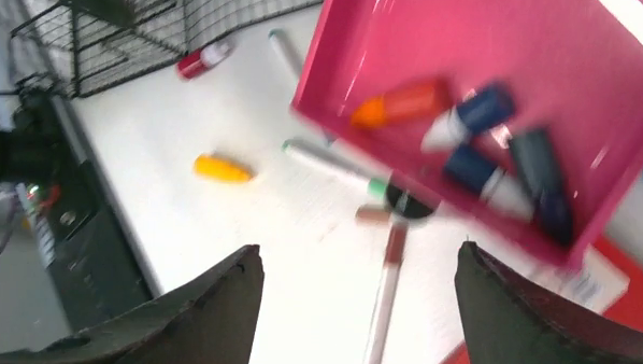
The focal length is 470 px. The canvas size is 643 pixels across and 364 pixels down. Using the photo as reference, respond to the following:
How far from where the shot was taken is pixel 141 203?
0.52 m

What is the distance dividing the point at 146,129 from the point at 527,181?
1.388ft

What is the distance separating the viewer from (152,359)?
7.3cm

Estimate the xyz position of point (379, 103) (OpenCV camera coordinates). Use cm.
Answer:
(3.2, -4.2, 25.2)

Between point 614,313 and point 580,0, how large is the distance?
19.2 centimetres

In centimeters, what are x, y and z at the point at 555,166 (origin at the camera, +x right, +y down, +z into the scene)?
(10.8, -0.7, 20.5)

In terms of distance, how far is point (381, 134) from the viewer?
0.27 metres

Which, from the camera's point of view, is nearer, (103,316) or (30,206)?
(103,316)

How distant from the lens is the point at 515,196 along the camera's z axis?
21.8 centimetres

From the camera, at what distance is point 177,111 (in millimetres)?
498

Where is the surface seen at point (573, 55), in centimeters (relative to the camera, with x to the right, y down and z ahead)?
(11.4, -5.7, 20.1)

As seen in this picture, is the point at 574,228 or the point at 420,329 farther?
the point at 420,329

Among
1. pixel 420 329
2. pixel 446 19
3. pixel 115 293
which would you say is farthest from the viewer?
pixel 115 293

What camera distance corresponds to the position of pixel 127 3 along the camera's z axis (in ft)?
0.60

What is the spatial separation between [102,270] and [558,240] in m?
0.49

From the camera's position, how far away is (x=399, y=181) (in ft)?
0.79

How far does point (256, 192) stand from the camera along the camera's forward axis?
44.1 cm

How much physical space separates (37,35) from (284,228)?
17.39 inches

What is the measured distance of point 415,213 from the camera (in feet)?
0.79

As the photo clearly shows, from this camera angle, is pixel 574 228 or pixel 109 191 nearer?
pixel 574 228

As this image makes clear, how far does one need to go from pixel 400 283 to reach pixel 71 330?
1.369 feet

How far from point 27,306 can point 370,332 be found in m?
0.48

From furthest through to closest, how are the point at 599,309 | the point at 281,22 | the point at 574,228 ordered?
the point at 281,22
the point at 599,309
the point at 574,228
